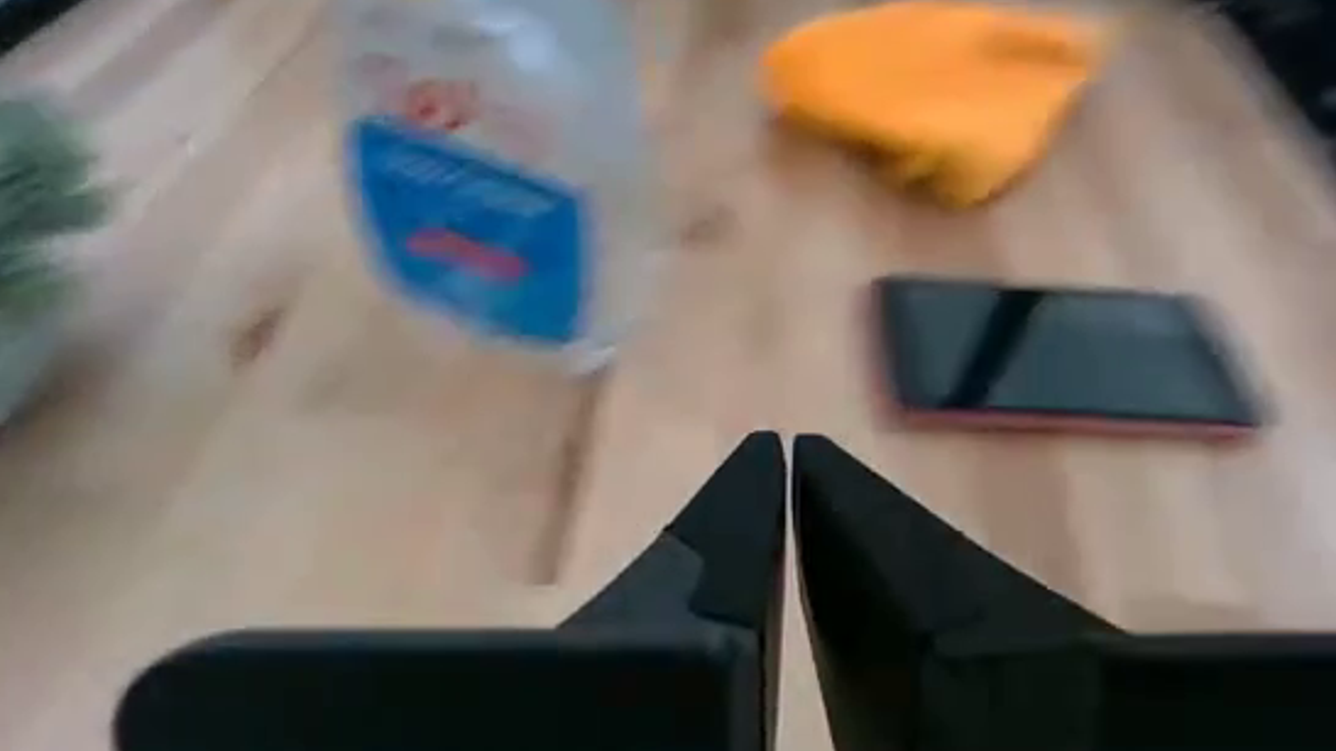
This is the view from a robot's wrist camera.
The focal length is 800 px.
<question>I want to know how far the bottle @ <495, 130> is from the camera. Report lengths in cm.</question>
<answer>23.6 centimetres</answer>
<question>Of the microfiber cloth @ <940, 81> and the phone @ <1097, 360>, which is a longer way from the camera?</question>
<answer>the microfiber cloth</answer>
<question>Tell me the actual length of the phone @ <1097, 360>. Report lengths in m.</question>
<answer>0.149 metres</answer>
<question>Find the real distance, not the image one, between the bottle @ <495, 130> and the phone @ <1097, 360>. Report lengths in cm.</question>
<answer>25.2 centimetres</answer>
